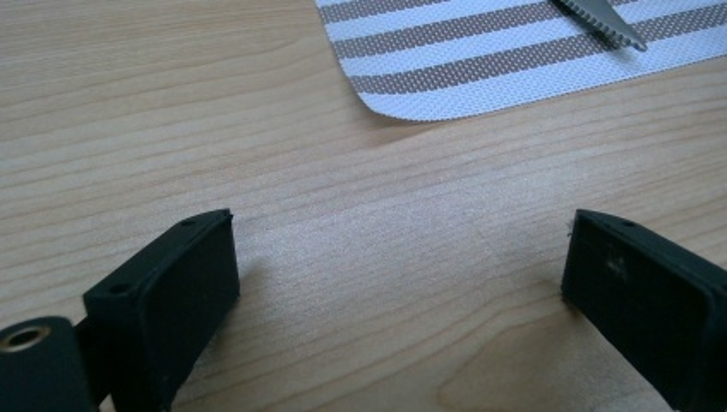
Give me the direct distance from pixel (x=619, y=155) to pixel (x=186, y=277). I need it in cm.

Roughly 13.1 centimeters

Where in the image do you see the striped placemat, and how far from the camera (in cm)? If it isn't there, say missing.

(x=480, y=59), 13.8 centimeters

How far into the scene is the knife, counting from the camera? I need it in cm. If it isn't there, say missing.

Roughly 14.2 centimeters

